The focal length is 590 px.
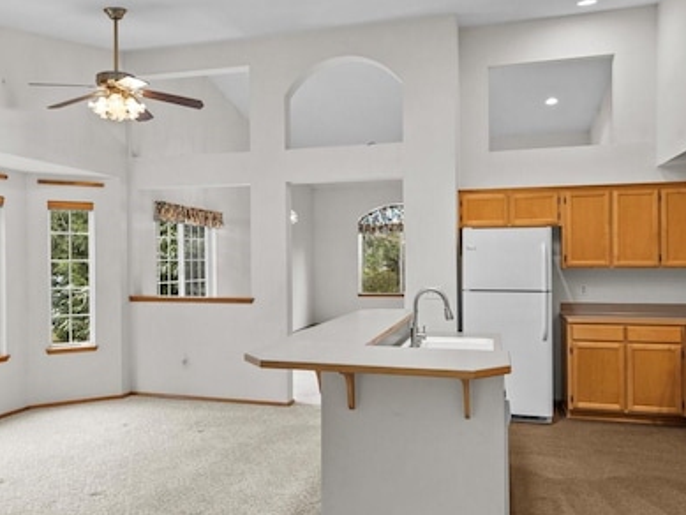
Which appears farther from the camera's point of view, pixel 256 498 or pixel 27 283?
pixel 27 283

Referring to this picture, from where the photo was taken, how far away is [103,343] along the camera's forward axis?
5721mm

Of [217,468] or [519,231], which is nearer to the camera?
[217,468]

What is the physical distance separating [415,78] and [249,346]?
2883 millimetres

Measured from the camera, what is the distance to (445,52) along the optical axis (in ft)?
16.8

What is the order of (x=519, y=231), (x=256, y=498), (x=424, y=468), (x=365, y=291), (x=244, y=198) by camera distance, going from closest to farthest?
(x=424, y=468)
(x=256, y=498)
(x=519, y=231)
(x=244, y=198)
(x=365, y=291)

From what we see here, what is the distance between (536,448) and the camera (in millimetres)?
4265

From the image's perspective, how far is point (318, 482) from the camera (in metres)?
3.66

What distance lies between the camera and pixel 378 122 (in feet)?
29.6

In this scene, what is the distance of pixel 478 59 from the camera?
542cm

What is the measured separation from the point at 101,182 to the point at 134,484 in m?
3.16

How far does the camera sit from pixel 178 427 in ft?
15.8

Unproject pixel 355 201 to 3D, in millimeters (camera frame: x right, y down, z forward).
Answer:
(216, -989, 10606)

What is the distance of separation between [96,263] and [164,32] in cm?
224

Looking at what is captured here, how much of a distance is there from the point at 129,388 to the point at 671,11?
230 inches

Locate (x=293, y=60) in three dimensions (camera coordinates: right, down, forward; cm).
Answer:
(-46, -180, 545)

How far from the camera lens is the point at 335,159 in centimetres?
541

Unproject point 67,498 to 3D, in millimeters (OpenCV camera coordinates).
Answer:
(-1620, 1418, 3437)

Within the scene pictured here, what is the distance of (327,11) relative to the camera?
4878mm

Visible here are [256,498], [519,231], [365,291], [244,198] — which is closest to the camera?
[256,498]

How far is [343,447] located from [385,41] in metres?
3.92

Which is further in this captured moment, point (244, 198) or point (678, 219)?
point (244, 198)

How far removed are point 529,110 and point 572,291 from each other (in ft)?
11.6
